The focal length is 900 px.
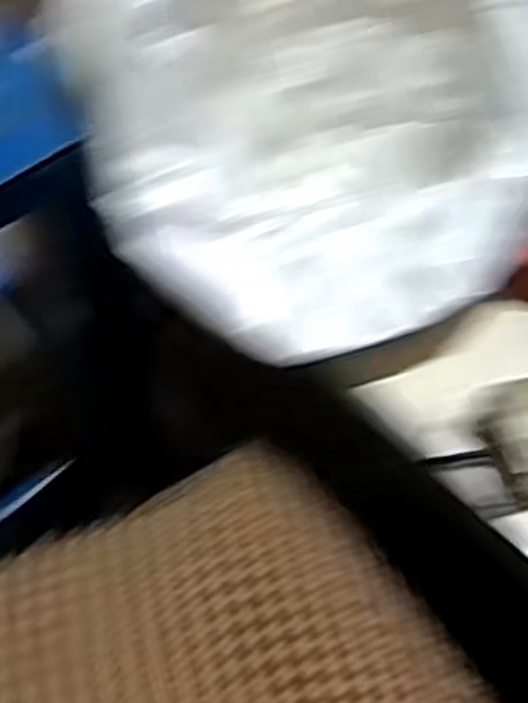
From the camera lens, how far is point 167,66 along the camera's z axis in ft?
1.931

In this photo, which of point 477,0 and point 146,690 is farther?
point 477,0

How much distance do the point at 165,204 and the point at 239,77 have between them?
0.441 feet

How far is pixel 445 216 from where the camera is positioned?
23.98 inches

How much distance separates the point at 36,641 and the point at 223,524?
4.94 inches

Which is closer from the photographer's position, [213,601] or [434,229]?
[213,601]

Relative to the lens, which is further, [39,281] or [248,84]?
[39,281]

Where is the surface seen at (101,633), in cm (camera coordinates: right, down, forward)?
(-9.4, 15.9, 55.0)

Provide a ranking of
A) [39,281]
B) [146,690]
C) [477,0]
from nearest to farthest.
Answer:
[146,690], [477,0], [39,281]

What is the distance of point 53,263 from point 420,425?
2.264 feet

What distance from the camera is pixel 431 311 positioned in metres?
0.606

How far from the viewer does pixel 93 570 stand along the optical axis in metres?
0.567

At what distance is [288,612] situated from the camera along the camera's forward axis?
55.2cm

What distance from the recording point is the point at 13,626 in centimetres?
55.2

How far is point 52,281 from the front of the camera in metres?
1.179

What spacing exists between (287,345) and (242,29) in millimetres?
232

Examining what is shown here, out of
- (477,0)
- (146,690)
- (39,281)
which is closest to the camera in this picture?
(146,690)

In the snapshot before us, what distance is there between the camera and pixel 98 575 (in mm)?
565

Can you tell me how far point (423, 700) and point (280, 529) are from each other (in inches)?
4.81

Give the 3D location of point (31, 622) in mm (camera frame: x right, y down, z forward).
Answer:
(-136, 154, 554)

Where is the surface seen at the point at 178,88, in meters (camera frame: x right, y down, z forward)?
(-0.059, -0.180, 0.598)

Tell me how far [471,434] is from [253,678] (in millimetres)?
202

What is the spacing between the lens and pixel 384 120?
0.685m
